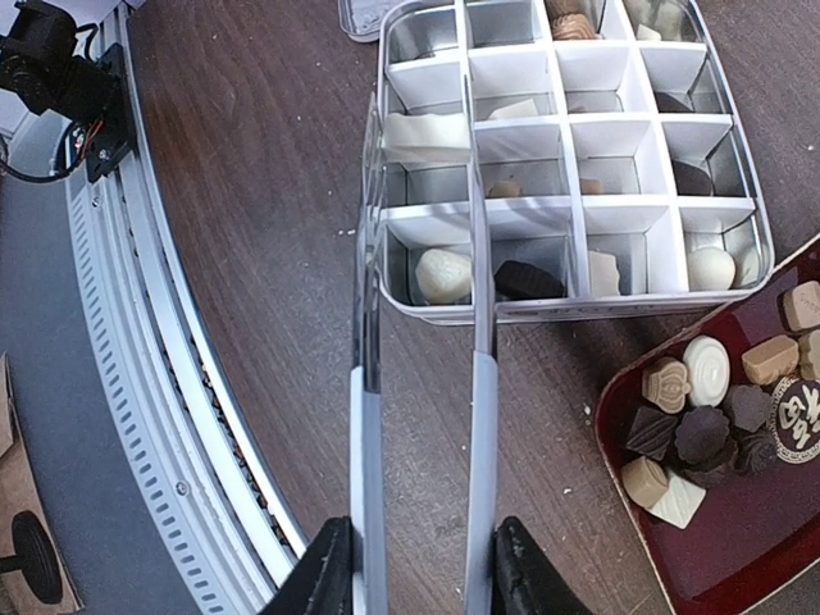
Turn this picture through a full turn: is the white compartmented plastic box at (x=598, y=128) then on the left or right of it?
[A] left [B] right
B
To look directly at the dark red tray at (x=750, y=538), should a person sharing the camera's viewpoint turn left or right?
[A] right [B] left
A
